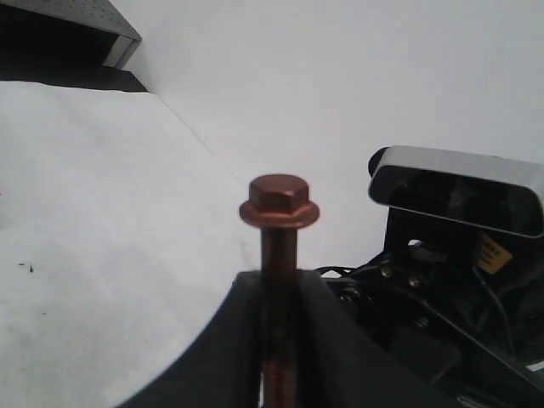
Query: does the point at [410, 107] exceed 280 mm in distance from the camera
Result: yep
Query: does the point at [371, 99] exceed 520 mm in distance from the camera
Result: yep
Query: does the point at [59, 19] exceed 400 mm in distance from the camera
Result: yep
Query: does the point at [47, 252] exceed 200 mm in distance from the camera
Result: yep
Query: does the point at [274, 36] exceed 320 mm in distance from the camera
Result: yep
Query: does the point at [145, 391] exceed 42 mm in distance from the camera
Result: yep
